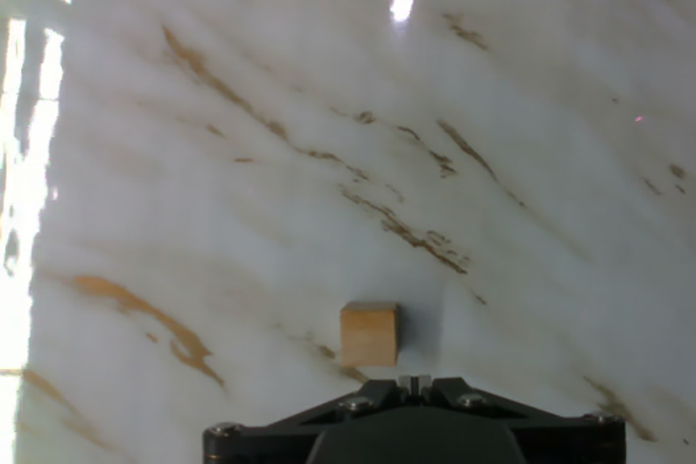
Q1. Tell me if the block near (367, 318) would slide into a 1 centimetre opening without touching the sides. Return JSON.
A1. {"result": false}

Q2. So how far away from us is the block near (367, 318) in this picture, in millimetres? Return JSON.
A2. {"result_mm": 318}

